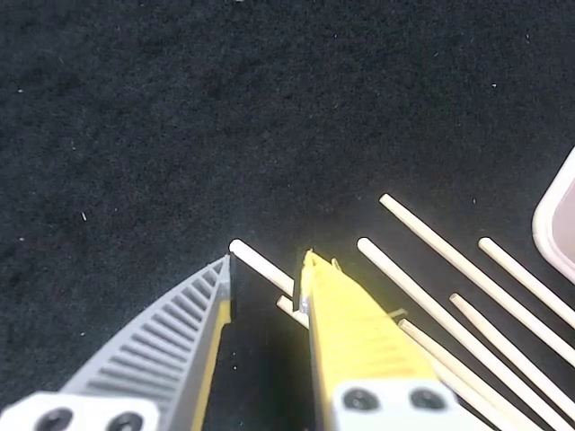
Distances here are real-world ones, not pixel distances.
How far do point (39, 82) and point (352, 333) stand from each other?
0.510 ft

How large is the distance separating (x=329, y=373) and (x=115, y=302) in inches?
3.93

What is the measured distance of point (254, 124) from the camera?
0.576 feet

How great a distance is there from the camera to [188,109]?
17.2 centimetres

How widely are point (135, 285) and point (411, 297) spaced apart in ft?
0.364

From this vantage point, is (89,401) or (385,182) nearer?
(89,401)

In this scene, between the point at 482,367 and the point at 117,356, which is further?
the point at 482,367

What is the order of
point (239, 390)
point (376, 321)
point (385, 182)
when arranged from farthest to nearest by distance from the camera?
point (385, 182)
point (239, 390)
point (376, 321)

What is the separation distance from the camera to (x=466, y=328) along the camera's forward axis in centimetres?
17.1

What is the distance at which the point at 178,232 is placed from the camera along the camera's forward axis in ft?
0.531

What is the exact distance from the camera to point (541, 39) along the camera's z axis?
0.207 metres

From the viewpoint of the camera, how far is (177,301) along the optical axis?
106 mm

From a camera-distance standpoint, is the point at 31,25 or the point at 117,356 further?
the point at 31,25

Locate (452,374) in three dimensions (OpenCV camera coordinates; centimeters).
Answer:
(7.0, 6.6, 16.5)

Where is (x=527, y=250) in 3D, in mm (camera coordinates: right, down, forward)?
(111, 18, 182)

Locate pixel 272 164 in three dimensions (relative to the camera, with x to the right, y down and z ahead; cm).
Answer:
(-0.2, -1.9, 17.3)

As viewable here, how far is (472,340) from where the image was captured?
0.555ft

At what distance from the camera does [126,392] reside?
77 millimetres

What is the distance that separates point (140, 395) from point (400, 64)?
17.5 cm

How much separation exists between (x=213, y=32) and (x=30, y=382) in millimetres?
156

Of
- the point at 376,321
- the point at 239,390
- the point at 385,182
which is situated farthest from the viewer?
the point at 385,182

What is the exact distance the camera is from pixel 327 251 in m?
0.169

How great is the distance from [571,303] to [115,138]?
0.684ft
